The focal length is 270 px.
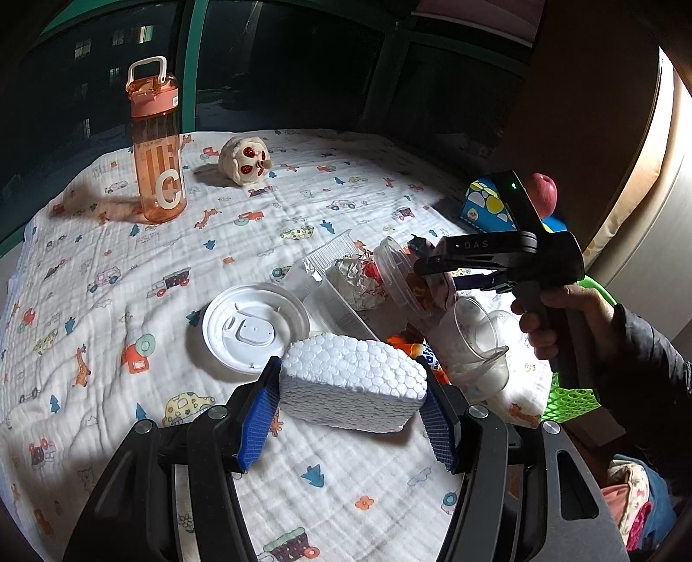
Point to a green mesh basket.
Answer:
(571, 394)

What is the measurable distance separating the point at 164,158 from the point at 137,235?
0.115 meters

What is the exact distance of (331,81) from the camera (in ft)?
1.915

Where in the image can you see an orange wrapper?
[428,350]

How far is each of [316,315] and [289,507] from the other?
0.579ft

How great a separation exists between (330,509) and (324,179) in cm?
50.5

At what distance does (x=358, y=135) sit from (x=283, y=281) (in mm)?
665

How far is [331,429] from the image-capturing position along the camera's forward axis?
7.49 inches

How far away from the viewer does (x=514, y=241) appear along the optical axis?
0.585 feet

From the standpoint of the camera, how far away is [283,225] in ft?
1.155

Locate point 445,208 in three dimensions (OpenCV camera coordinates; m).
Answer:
(0.209, -0.179, 0.507)

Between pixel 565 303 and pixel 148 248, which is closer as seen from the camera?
pixel 565 303

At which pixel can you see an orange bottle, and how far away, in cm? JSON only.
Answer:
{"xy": [158, 143], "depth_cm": 23.4}

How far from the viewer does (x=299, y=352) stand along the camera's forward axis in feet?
0.324

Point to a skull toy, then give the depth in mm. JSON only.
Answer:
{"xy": [245, 160], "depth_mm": 368}

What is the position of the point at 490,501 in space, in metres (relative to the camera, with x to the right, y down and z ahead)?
(0.033, 0.047, 0.040)

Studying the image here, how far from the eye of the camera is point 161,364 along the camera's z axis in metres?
0.188

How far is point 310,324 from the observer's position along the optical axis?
0.253 m

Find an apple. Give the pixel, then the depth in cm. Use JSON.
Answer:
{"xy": [543, 193], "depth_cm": 34.7}

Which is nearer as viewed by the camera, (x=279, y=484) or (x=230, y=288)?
(x=279, y=484)

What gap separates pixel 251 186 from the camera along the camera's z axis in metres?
0.413

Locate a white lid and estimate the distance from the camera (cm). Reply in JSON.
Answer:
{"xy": [255, 324], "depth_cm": 23.6}

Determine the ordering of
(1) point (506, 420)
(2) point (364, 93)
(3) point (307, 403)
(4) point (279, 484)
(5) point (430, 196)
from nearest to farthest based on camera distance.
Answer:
(3) point (307, 403) → (4) point (279, 484) → (1) point (506, 420) → (5) point (430, 196) → (2) point (364, 93)
